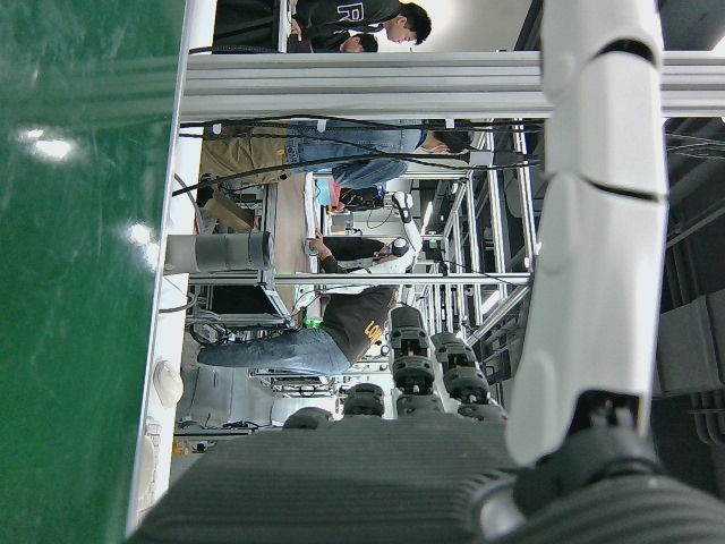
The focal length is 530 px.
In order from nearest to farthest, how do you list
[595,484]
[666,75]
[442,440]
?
1. [595,484]
2. [442,440]
3. [666,75]

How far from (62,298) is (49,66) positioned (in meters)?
0.089

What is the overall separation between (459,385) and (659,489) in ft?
0.471

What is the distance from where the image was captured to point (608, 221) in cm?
7.4

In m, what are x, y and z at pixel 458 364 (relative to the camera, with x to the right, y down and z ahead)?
(0.041, 0.039, 0.232)

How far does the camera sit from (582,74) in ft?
0.287

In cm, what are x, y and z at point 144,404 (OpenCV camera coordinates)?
(-12.4, 7.2, 29.6)

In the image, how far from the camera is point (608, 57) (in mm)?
85

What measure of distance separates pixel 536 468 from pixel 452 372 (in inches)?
5.35

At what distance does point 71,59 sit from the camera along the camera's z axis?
0.212m

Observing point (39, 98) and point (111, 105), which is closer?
point (39, 98)

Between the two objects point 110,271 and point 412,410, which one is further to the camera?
point 110,271

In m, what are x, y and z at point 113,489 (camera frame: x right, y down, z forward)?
(-0.122, 0.104, 0.255)

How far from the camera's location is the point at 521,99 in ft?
1.713

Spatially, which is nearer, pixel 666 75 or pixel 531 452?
pixel 531 452

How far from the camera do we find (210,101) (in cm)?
52.0

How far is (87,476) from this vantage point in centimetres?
22.8

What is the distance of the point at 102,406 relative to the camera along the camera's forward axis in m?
0.243

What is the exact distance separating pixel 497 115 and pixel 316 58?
7.52 inches

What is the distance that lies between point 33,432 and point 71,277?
6.2 centimetres

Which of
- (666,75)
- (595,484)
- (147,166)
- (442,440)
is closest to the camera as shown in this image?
(595,484)

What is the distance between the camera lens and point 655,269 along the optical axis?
0.240 feet

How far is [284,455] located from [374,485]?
0.016m
